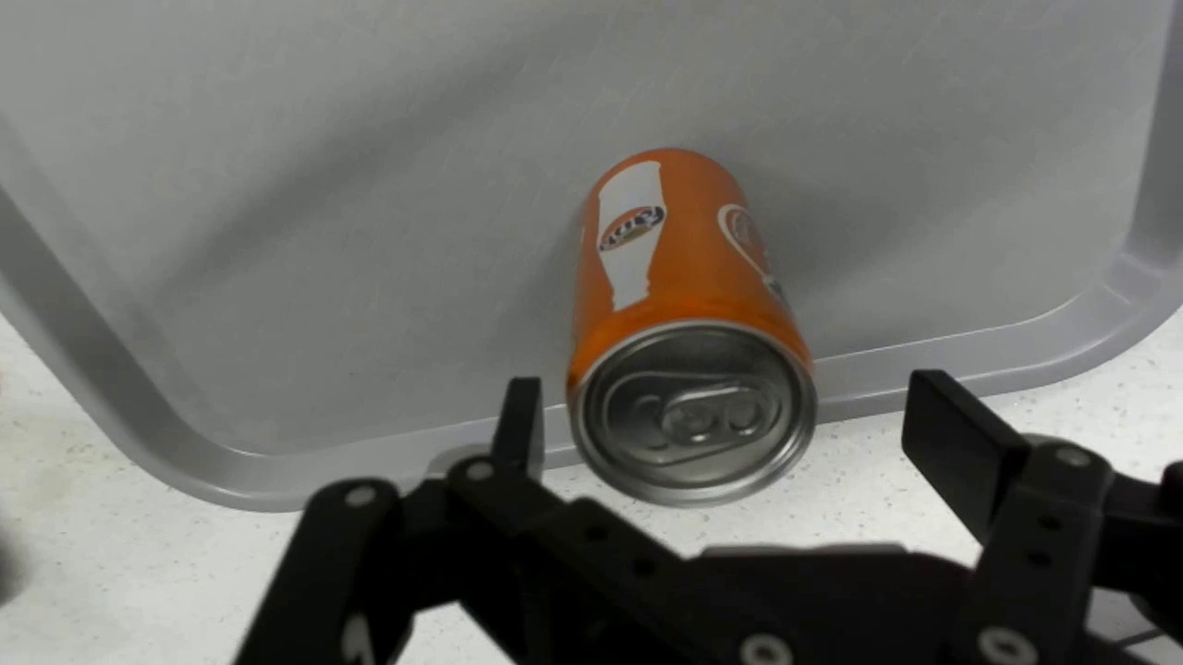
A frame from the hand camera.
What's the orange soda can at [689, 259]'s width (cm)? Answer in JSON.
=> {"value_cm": 4.8}
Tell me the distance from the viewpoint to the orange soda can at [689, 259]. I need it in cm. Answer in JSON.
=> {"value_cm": 15.5}
